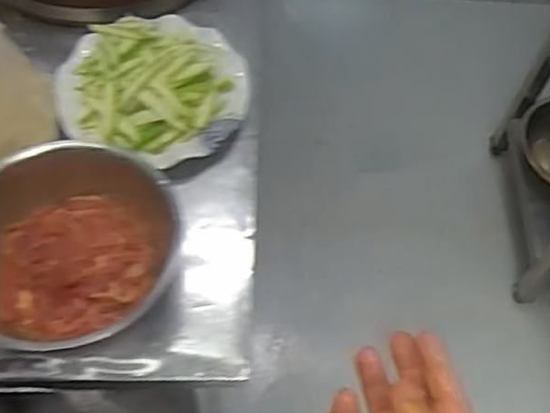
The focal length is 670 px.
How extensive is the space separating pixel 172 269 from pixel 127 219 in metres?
0.101

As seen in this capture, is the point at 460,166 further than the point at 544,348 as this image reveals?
Yes

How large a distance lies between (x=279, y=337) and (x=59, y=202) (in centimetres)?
94.4

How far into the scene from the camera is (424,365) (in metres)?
0.426

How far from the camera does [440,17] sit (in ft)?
6.697

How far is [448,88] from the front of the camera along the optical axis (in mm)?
1858

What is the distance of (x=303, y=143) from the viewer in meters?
1.653

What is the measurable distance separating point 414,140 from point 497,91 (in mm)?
291

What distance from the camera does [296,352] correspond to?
62.52 inches

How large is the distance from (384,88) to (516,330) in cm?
71.6

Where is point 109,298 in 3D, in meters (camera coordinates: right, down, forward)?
(-0.163, 0.090, 0.688)

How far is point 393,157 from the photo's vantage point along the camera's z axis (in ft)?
5.777

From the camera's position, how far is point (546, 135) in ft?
5.186

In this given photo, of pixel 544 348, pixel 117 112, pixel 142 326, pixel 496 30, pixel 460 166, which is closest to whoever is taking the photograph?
pixel 142 326

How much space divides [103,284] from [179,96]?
241mm

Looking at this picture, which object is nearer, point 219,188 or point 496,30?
point 219,188

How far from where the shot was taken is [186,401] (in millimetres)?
1231

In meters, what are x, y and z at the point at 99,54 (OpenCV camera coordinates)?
(-0.213, -0.185, 0.826)

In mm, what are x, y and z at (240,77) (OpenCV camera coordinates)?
(-43, -161, 831)

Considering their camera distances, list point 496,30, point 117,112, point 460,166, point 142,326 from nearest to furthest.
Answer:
point 142,326
point 117,112
point 460,166
point 496,30

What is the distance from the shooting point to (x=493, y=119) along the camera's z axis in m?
1.808

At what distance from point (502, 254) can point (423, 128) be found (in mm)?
403
